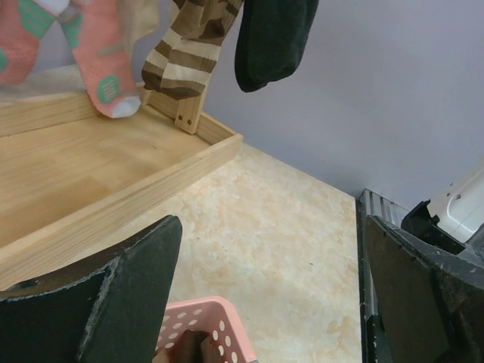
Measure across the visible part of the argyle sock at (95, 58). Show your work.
Physical size ≈ 7.6 cm
Edges: (77, 63), (125, 52)
Size in the image = √((125 - 77)² + (63 - 52)²) = 49 px
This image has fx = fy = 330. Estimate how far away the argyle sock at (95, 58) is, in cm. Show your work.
Depth = focal length × physical size / size in the image = 330 × 7.6 / 49 = 51.2 cm
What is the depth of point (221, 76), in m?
0.781
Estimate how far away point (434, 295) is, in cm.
8.4
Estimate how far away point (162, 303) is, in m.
0.125
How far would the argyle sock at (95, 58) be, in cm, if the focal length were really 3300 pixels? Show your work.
Depth = focal length × physical size / size in the image = 3300 × 7.6 / 49 = 511.8 cm
